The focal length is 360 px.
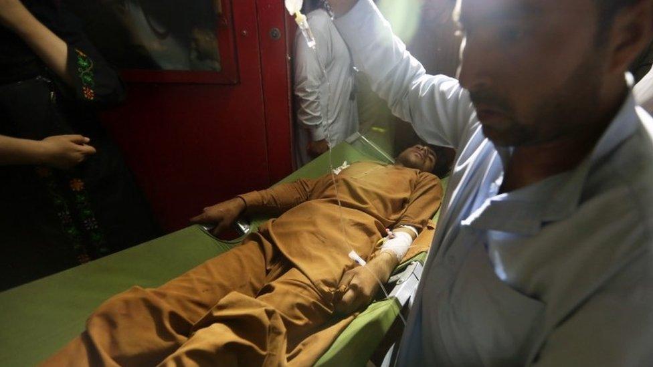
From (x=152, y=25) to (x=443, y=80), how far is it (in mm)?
1222

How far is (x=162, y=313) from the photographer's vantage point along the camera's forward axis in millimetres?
918

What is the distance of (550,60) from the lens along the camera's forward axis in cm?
47

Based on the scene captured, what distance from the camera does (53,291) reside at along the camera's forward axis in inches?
41.1

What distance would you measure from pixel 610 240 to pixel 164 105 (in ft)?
5.38

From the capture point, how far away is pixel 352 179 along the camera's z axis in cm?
165

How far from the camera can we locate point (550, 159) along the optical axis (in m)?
0.58

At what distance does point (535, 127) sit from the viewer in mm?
520

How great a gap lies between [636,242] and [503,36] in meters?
0.31

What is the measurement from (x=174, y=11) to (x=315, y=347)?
1.37m

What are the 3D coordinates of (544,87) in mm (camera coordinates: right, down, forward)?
(296, -130, 491)

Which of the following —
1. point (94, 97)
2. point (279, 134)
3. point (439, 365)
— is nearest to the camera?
point (439, 365)

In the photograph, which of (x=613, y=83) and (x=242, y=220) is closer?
(x=613, y=83)

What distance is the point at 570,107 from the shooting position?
498 mm

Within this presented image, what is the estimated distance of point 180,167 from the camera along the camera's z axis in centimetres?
175

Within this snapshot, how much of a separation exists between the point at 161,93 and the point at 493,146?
4.63 ft

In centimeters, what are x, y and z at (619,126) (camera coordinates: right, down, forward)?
(39, -8, 48)

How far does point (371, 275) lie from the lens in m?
1.14

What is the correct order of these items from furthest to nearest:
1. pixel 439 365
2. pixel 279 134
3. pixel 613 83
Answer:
pixel 279 134, pixel 439 365, pixel 613 83

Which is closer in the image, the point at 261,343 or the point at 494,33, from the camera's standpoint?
the point at 494,33

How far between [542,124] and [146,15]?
59.7 inches

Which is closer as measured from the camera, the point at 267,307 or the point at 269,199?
the point at 267,307

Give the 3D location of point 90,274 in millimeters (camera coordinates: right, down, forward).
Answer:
(-723, 279, 1109)
